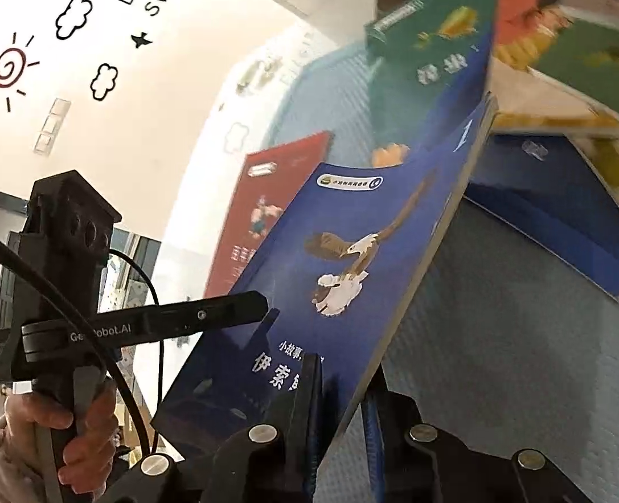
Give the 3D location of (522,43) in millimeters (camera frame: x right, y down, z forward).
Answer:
(126, -131, 158)

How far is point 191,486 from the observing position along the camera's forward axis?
0.064m

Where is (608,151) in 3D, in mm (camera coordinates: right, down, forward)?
(139, -51, 115)

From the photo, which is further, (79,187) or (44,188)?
(79,187)

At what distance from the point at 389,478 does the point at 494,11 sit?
296 mm

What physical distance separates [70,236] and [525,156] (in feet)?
0.868

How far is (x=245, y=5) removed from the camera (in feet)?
4.873

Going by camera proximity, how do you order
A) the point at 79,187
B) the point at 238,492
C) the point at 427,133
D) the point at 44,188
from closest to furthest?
1. the point at 238,492
2. the point at 44,188
3. the point at 79,187
4. the point at 427,133

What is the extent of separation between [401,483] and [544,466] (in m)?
0.035

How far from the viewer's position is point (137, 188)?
1.413m

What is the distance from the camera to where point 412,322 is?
7.62 inches

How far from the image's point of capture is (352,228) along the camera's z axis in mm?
185

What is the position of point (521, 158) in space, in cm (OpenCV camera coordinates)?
(11.0, -5.1, 15.5)

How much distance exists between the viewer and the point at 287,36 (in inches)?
22.02

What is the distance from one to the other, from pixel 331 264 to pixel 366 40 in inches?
11.31

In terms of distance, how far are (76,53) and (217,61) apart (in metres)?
0.694

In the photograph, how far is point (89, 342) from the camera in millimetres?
131

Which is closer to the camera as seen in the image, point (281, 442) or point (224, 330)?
point (281, 442)

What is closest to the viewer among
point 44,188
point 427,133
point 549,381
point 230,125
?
point 549,381

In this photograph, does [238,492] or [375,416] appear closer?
[238,492]

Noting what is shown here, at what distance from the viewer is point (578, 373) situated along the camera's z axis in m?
0.113

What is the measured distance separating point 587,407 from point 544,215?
9.2 centimetres

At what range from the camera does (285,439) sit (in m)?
0.078
